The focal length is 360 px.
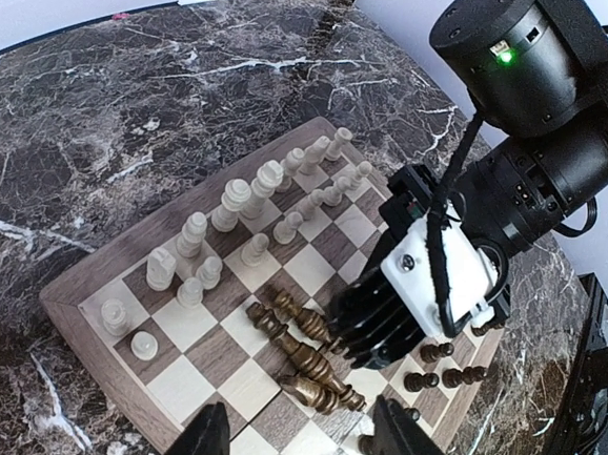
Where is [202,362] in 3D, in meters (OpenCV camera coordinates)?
(-0.061, 0.081, 0.202)

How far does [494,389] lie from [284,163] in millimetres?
311

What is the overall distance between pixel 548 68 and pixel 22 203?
0.327 metres

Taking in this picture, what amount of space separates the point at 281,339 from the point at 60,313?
5.44 inches

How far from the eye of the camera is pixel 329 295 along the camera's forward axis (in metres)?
0.258

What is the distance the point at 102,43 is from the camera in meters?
0.301

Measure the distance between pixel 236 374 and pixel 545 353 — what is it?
40.0cm

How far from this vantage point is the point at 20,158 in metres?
0.223

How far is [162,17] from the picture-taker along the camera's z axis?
1.157 ft

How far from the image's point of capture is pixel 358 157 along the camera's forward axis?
1.097ft

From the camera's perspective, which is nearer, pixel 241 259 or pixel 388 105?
pixel 241 259

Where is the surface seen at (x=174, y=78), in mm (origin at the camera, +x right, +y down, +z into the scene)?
(-127, -147, 319)

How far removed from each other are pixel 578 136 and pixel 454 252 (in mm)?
91

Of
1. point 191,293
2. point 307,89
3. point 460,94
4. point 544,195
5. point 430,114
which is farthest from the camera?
point 460,94

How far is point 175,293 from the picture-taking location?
0.700 feet

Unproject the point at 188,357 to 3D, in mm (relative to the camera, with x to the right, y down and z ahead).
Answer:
(-69, 78, 200)

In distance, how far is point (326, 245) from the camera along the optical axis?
27.6 cm

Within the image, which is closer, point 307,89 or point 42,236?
point 42,236

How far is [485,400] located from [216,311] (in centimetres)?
28.4

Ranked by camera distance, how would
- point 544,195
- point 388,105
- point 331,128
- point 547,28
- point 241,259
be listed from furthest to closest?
point 388,105 > point 331,128 > point 241,259 > point 544,195 > point 547,28

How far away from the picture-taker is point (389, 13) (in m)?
0.583

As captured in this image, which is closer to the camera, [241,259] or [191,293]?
[191,293]

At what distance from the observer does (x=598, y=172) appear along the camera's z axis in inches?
5.47
